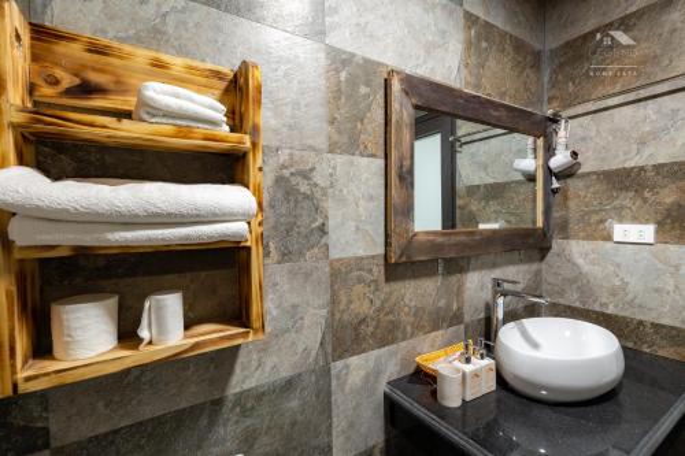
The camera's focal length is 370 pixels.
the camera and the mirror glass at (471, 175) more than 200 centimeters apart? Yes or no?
No

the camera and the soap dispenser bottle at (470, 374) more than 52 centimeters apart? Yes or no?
Yes

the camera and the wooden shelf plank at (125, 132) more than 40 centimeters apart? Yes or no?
Yes

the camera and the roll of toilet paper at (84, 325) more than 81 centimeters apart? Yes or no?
No

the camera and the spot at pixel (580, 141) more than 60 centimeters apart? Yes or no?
Yes

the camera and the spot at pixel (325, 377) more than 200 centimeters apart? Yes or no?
No

